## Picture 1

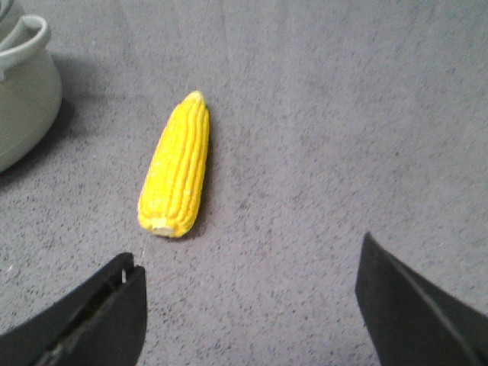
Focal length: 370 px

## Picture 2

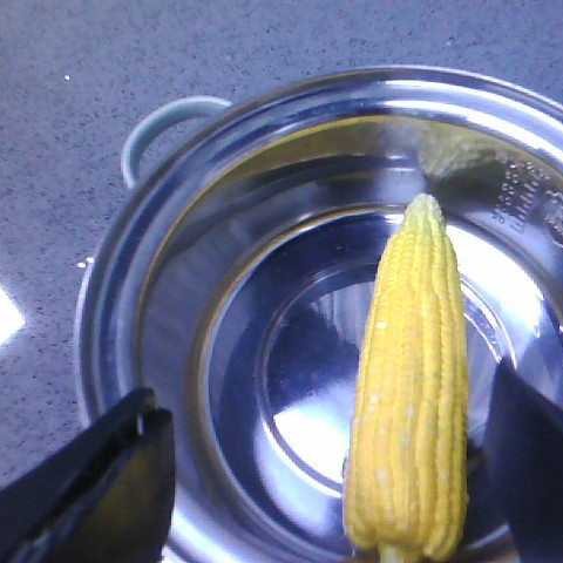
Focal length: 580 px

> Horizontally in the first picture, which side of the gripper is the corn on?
Left
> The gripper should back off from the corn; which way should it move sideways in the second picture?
Left
